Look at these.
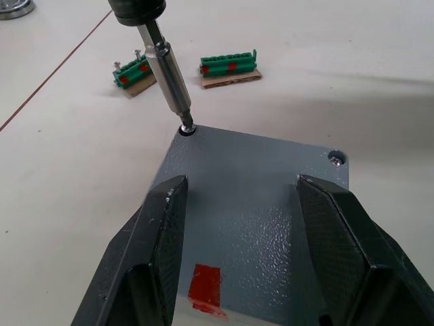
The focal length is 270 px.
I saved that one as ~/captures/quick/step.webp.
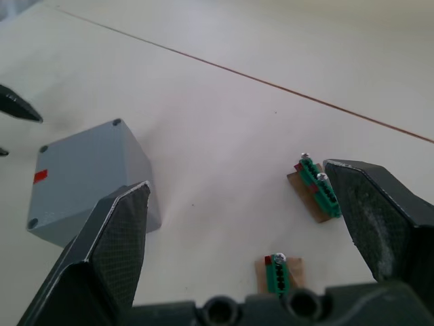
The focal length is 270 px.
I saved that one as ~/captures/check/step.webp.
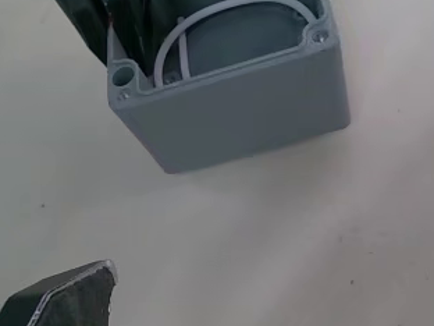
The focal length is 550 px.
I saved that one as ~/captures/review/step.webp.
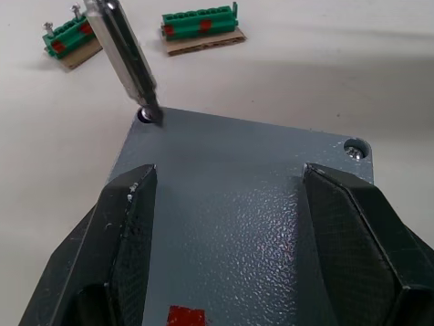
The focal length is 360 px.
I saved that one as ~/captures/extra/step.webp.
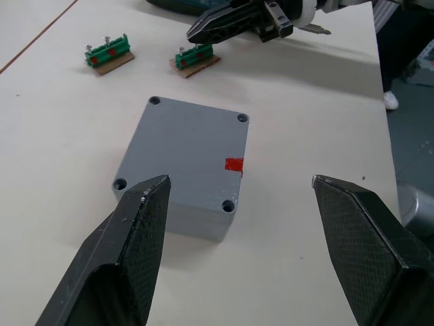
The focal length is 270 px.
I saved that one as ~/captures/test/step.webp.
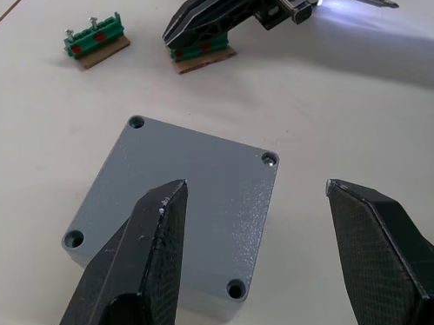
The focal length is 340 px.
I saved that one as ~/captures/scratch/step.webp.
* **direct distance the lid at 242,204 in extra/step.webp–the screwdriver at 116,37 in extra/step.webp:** 56 millimetres.
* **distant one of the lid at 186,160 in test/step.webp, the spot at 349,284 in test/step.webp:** The lid at 186,160 in test/step.webp.
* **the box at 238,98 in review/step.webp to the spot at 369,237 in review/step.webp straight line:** 60 millimetres.
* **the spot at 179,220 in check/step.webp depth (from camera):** 198 millimetres.
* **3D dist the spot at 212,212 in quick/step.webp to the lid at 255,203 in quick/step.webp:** 17 millimetres.
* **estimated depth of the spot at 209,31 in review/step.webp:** 216 millimetres.
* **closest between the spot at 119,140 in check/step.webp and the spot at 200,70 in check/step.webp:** The spot at 119,140 in check/step.webp.
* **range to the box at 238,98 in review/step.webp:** 161 millimetres.
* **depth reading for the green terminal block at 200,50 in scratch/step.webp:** 268 millimetres.
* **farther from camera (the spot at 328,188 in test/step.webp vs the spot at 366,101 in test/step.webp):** The spot at 366,101 in test/step.webp.
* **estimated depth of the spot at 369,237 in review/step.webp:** 168 millimetres.
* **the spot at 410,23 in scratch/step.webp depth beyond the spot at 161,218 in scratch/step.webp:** 254 millimetres.
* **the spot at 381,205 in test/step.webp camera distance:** 69 millimetres.
